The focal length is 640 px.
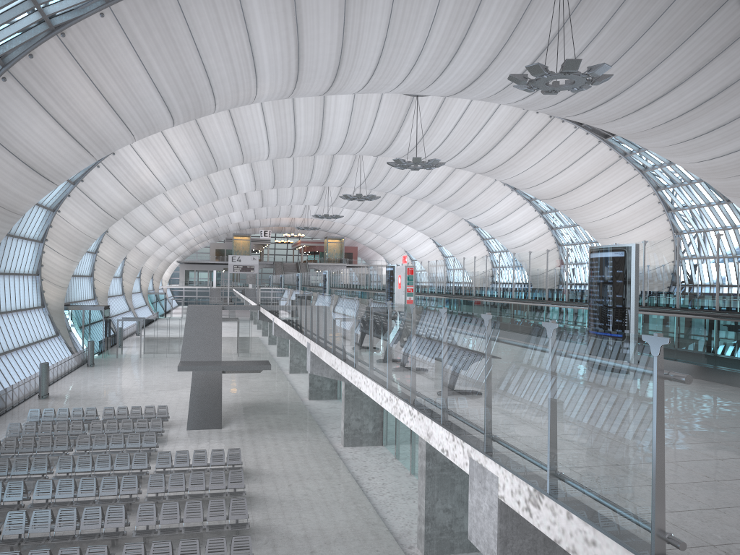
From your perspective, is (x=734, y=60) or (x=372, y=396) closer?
(x=372, y=396)

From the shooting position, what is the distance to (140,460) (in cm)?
1976

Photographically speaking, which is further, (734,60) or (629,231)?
(629,231)

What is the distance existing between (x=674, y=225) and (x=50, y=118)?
4614 centimetres

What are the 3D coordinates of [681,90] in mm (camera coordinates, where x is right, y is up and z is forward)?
(16017, 9595, 32917)

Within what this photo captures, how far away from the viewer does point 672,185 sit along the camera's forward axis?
49.0 metres

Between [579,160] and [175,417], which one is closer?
[175,417]

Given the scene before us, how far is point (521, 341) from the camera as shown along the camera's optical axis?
429 centimetres

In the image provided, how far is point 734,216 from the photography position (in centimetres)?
4642

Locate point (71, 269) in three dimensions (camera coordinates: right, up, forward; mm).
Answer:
(-21706, 553, 46665)

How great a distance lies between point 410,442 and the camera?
21.6m

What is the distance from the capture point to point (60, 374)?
40.3 meters

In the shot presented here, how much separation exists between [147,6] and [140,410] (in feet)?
52.9

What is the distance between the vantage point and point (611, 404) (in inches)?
130

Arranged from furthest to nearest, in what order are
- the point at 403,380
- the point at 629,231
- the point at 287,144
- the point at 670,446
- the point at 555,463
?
1. the point at 629,231
2. the point at 287,144
3. the point at 403,380
4. the point at 670,446
5. the point at 555,463

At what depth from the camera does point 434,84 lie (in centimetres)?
3422

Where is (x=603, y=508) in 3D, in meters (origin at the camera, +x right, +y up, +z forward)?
(1.22, -1.21, 3.35)

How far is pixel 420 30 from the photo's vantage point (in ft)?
94.2

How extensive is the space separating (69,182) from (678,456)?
42136 millimetres

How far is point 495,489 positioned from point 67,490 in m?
15.8

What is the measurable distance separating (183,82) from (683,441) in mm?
26763

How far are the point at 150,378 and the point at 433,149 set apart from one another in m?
27.3

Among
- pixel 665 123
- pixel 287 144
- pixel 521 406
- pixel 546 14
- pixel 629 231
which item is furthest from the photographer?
pixel 629 231
